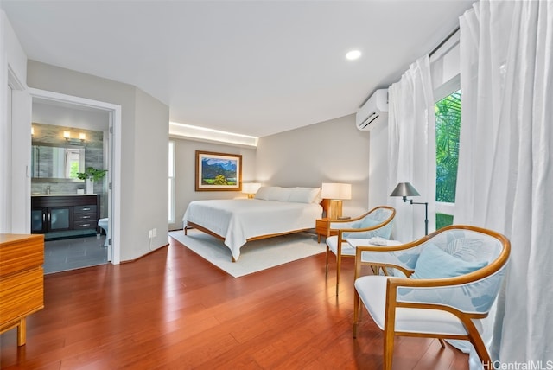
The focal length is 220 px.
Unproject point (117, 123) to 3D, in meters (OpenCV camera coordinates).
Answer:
(-2.20, -0.85, 3.03)

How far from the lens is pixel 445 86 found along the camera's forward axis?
7.48 ft

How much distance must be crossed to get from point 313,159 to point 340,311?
3.64 meters

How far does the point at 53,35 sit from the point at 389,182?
4.06m

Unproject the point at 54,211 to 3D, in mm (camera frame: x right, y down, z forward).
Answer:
(-4299, 511, 4254)

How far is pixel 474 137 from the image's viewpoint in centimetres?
158

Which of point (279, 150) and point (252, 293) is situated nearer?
point (252, 293)

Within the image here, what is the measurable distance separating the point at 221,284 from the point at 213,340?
899 millimetres

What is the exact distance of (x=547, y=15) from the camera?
1.11 meters

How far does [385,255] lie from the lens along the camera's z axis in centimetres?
186

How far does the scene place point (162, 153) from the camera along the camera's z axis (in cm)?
382

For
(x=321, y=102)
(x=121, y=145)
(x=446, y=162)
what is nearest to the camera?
(x=446, y=162)

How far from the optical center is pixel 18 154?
2.37 metres

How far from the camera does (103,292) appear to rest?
2.27 m

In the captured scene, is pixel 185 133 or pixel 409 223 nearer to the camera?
pixel 409 223

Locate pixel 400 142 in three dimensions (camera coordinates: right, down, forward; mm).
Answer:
(1530, -528, 2707)

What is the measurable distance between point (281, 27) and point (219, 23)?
54cm

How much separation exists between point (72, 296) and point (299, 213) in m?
3.27

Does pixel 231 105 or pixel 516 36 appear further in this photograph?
pixel 231 105

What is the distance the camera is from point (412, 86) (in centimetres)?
249

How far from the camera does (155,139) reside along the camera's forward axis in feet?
11.8

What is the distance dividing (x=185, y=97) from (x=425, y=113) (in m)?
3.34

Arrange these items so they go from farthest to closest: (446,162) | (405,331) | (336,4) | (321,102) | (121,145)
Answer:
1. (321,102)
2. (121,145)
3. (446,162)
4. (336,4)
5. (405,331)
